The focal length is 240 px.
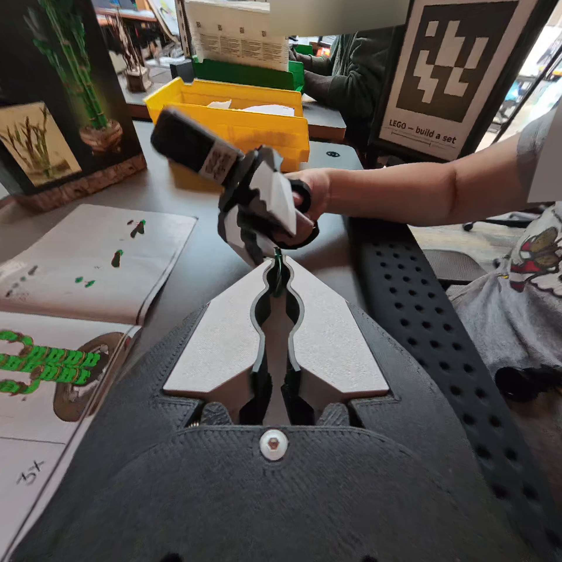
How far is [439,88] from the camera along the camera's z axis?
1.507 ft

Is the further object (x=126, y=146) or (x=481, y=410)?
(x=126, y=146)

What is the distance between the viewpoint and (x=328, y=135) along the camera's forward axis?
0.690 meters

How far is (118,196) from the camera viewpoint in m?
0.379

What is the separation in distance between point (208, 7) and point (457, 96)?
594 mm

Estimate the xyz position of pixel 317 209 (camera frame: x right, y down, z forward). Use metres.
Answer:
(0.048, -0.094, 0.308)

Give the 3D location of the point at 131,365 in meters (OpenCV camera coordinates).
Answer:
(-0.133, 0.075, 0.209)

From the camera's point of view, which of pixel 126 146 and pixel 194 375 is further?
pixel 126 146

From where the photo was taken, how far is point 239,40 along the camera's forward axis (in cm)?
59.2

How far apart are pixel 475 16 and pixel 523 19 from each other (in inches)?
2.75

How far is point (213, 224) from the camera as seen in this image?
356 millimetres

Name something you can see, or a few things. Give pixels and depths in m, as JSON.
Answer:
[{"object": "box", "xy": [61, 100], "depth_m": 0.306}, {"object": "open instruction booklet", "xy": [91, 261], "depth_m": 0.282}, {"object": "yellow bin", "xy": [243, 121], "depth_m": 0.419}]

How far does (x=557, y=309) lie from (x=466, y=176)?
0.674 ft

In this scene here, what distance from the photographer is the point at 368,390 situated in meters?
0.064

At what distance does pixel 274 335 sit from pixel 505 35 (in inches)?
22.63

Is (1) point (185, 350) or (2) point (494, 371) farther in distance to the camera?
(2) point (494, 371)

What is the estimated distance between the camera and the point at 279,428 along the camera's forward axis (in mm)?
53

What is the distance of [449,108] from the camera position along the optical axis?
0.460m
